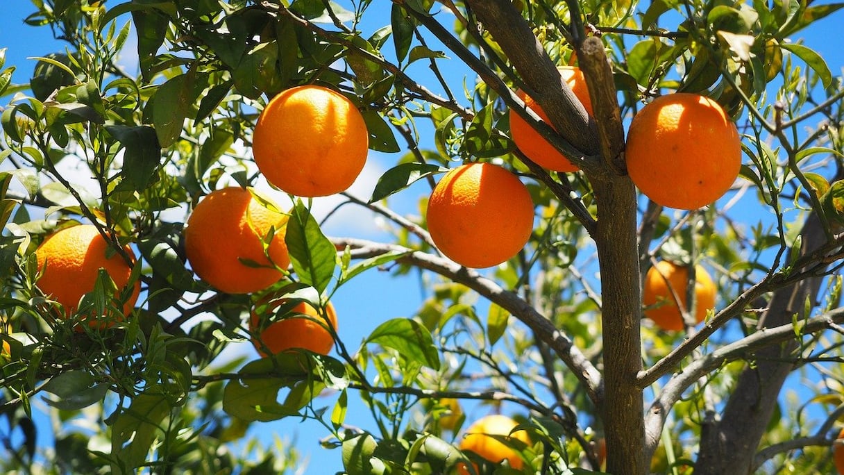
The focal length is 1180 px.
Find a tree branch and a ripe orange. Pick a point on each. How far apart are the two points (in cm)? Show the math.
Tree branch: at (499, 298), depth ≈ 96.7 cm
Ripe orange: at (311, 141), depth ≈ 74.1 cm
Difference across the image ≈ 17.3 cm
Depth difference = 96.7 − 74.1 = 22.6 cm
Total distance = √(difference across the image² + depth difference²) = √(17.3² + 22.6²) = 28.5 cm
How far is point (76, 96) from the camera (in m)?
0.791
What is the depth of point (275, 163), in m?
0.748
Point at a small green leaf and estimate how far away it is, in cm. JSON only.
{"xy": [268, 386], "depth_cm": 88.7}
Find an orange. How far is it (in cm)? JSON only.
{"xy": [683, 151], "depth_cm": 70.0}
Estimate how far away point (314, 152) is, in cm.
74.4
